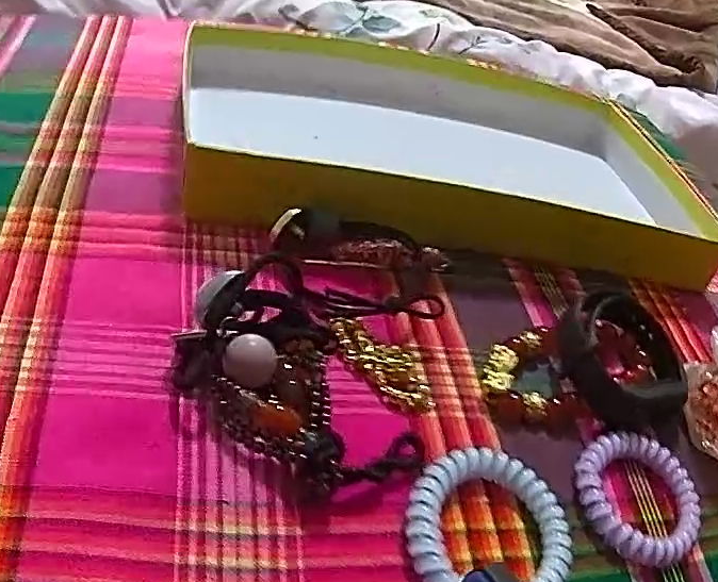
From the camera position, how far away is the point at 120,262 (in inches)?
8.70

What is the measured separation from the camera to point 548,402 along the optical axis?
0.218 meters

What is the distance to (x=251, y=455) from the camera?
17.6 cm

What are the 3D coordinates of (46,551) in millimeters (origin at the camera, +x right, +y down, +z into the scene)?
(-73, 63, 135)

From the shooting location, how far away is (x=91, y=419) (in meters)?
0.168

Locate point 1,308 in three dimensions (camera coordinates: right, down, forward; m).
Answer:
(-0.115, 0.004, 0.190)

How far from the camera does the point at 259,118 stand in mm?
326

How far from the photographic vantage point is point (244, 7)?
0.666m

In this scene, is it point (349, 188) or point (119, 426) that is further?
point (349, 188)

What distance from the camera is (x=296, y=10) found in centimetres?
68.7

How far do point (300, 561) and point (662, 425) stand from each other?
0.526 ft

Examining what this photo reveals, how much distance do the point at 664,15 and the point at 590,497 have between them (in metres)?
1.388

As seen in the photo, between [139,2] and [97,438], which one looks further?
[139,2]

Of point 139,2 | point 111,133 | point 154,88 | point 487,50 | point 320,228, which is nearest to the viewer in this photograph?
point 320,228

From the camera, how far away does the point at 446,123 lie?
14.94 inches

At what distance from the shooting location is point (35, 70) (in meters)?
0.326

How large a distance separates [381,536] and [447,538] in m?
0.020

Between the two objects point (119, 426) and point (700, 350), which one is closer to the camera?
point (119, 426)

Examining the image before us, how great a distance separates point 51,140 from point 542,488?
24.9cm

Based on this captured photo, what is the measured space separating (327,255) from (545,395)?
9.6 centimetres

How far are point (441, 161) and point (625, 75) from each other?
0.709m

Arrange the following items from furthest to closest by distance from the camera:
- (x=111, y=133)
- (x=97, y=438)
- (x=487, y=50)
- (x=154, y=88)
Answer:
(x=487, y=50) > (x=154, y=88) > (x=111, y=133) > (x=97, y=438)

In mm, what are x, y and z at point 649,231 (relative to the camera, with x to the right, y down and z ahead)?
(139, -31, 289)
